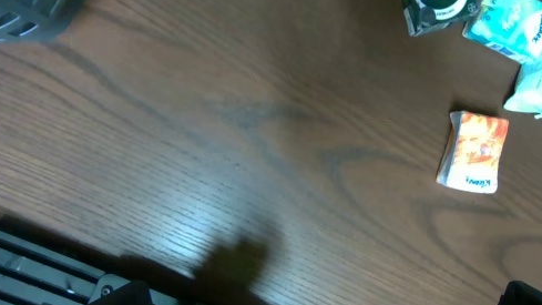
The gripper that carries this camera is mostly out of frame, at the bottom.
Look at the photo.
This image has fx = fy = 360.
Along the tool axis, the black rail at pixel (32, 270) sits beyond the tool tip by 16.3 cm.
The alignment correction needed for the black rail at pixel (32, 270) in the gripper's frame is 24.4 cm left and 13.1 cm down.
